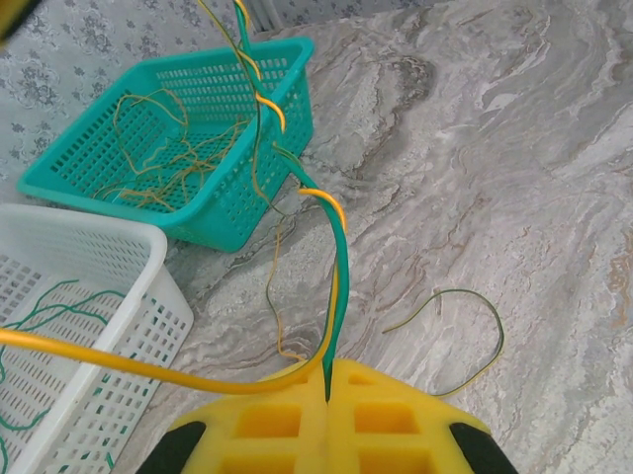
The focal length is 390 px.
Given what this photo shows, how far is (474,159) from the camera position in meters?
0.370

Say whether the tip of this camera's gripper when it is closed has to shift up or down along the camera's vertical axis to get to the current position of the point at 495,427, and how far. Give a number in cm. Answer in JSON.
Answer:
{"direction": "down", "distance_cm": 8.3}

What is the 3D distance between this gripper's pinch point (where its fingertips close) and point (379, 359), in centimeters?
21.2

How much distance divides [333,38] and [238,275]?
44.2cm

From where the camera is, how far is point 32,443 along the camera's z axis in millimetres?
234

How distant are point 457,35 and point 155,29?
46.8 cm

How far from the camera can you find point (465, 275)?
0.306 m

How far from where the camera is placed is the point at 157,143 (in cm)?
61.5

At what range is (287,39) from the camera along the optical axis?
432 mm

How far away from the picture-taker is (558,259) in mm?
285

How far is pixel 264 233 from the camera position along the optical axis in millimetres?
419

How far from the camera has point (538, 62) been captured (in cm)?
41.4

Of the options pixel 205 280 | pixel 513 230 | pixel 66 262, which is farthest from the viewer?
pixel 66 262

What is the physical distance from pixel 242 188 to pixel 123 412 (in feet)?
0.713

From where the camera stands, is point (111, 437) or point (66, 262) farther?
point (66, 262)

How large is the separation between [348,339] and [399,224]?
0.116 meters

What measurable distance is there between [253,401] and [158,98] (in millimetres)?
634

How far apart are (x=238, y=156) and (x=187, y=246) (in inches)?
6.57

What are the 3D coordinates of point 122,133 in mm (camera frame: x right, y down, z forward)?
(-299, -156, 578)

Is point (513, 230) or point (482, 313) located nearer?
point (482, 313)

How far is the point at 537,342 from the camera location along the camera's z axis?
0.847 feet

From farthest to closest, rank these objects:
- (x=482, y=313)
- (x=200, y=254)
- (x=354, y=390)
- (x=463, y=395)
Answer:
(x=200, y=254) → (x=482, y=313) → (x=463, y=395) → (x=354, y=390)

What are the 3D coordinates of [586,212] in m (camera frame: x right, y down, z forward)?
(0.205, -0.019, 0.298)

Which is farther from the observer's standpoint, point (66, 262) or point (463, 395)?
point (66, 262)

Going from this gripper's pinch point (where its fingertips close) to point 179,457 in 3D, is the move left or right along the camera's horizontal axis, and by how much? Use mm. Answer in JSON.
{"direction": "left", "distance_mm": 22}

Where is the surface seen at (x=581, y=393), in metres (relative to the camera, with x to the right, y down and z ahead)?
(0.158, 0.095, 0.233)

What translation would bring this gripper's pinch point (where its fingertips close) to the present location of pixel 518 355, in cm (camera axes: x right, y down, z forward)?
(13.1, 4.4, 16.5)
